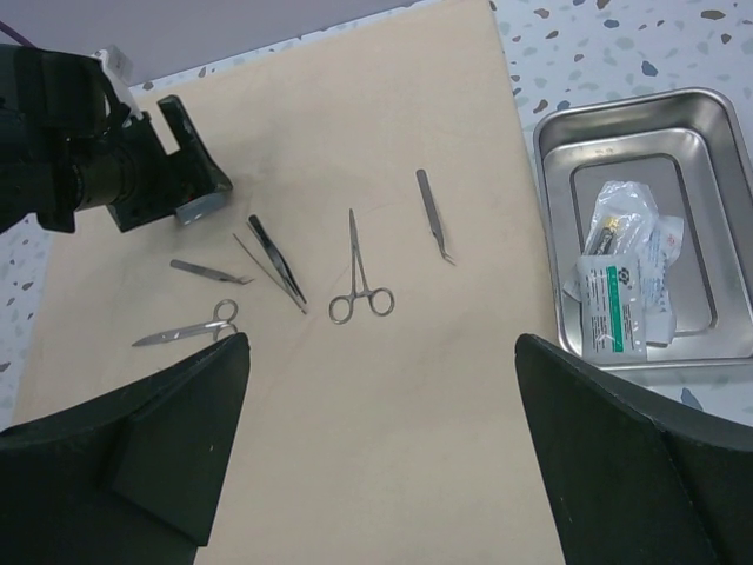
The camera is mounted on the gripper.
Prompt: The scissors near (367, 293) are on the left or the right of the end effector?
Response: left

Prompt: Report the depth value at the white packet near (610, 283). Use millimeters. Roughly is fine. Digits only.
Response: 382

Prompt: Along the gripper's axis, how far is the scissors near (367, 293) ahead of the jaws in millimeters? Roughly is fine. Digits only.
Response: 208

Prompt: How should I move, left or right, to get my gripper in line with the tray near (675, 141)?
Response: right

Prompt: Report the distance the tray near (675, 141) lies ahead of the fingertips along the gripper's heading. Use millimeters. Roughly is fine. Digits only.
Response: 295

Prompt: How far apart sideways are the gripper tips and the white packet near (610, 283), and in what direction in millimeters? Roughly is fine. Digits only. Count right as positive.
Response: +187

